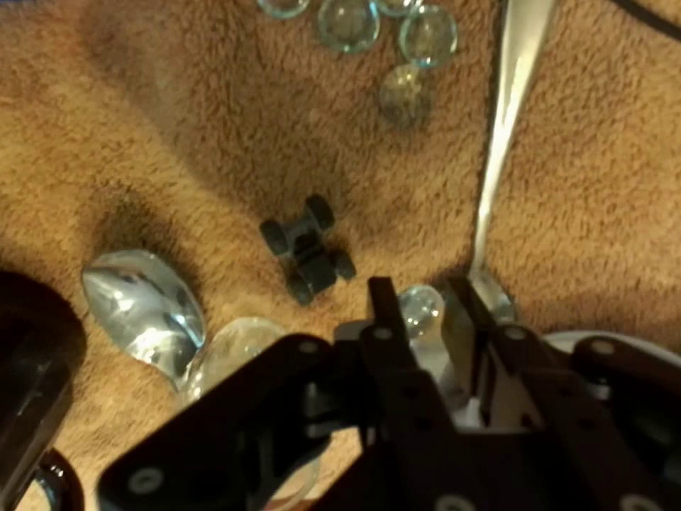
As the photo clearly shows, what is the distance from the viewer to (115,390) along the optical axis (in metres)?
0.22

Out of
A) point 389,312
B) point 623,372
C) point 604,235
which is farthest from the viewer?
point 604,235

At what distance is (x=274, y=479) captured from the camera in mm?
107

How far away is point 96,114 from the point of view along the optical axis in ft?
0.57

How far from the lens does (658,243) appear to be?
207 mm

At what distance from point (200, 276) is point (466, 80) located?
0.12 meters

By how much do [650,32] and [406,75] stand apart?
8.0cm

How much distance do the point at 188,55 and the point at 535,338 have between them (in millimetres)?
133

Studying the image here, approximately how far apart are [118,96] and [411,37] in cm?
9.9

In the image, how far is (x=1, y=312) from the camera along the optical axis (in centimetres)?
17.0

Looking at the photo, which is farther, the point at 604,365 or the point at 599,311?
the point at 599,311

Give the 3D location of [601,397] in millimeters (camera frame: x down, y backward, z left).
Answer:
(32, -118, -58)

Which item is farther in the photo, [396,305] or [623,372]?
[396,305]

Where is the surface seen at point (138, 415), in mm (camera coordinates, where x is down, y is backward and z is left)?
(69, -222, 88)

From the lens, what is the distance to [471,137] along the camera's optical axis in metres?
0.19

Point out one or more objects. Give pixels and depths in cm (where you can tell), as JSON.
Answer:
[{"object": "silver spoon", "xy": [506, 106], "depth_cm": 18.1}, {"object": "small dark wheeled toy", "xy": [311, 248], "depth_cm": 19.2}, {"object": "clear rounded glass bead", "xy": [421, 310]}]

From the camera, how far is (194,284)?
200 millimetres

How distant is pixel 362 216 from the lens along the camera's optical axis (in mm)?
196
